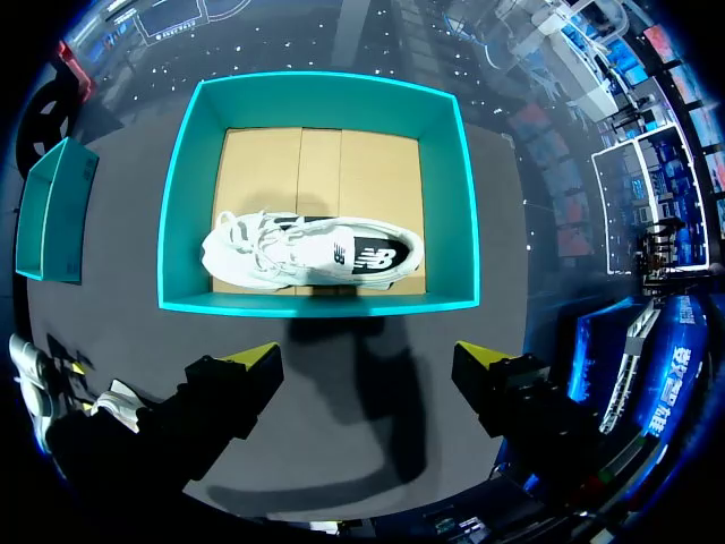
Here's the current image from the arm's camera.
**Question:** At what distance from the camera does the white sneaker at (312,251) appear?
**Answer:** 10.5 in.

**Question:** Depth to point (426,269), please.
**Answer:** 15.5 in.

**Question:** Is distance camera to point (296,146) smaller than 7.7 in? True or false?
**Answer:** False.

